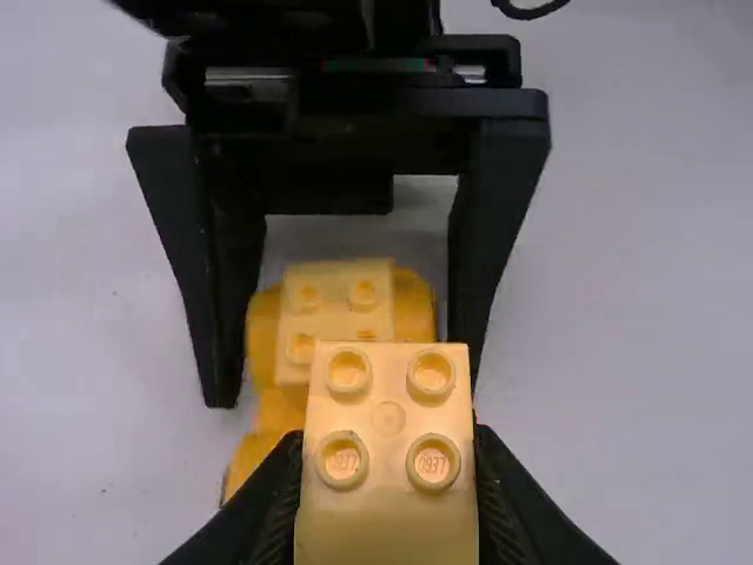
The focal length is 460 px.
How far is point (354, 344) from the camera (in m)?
0.093
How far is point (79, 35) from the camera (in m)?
0.292
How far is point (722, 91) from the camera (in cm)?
23.8
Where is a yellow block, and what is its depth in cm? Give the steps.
Location: (388, 523)
Edge pixels: (304, 447), (473, 447)
Apparent size = 473 - 304 = 169 px
True size: about 3.1 cm
Distance from the camera = focal length * true size / apparent size = 460 * 3.1 / 169 = 8.4 cm
